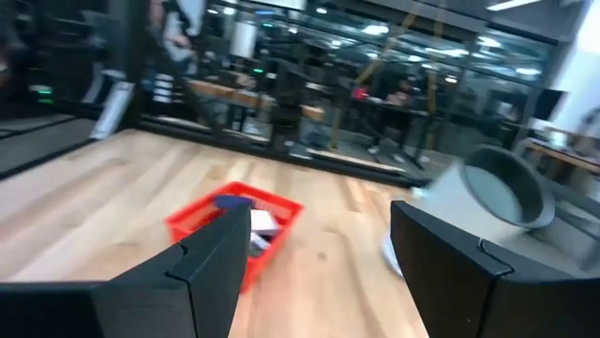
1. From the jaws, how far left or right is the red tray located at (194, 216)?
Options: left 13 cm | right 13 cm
left 13 cm
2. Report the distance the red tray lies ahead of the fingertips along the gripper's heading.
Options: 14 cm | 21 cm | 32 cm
21 cm
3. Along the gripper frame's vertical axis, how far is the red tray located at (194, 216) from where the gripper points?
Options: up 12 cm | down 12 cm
down 12 cm
